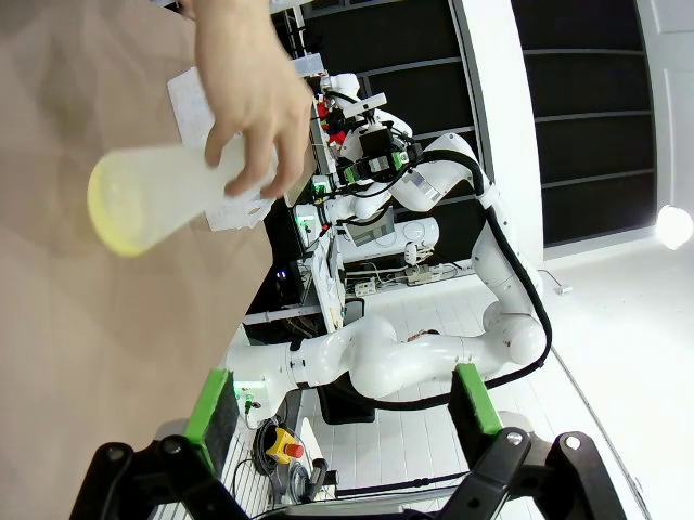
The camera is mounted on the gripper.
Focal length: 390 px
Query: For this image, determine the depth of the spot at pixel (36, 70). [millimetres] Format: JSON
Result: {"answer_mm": 255}
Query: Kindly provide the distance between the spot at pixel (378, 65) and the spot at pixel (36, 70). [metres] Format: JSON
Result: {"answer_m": 4.380}
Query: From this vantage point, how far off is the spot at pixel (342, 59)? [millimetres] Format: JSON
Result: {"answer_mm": 4017}
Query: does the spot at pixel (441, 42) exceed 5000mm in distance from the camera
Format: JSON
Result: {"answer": false}
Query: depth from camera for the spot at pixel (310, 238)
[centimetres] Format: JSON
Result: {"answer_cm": 201.3}
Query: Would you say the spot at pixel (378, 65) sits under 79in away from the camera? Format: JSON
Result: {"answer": false}
